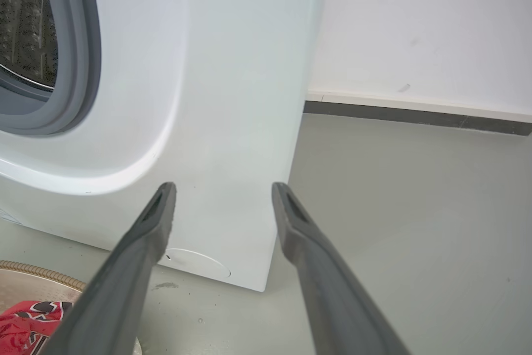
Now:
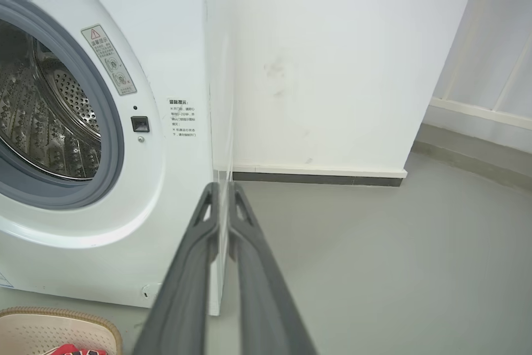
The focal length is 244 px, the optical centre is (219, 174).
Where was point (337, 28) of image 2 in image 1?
out of view
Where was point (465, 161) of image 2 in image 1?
out of view
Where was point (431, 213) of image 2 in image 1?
out of view
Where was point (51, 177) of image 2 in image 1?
[29, 86]
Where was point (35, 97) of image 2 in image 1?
out of view
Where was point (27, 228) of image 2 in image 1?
[5, 159]
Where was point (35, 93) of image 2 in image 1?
out of view
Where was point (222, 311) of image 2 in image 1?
[268, 287]
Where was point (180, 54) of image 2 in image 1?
out of view
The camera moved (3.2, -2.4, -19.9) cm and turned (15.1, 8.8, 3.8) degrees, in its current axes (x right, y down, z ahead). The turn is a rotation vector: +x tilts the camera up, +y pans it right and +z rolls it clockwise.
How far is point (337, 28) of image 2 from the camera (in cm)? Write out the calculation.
In image 1: out of view, so can't triangulate
Depth ~ 70.8 cm
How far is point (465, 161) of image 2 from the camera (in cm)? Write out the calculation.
In image 1: out of view, so can't triangulate
Depth ~ 103.2 cm
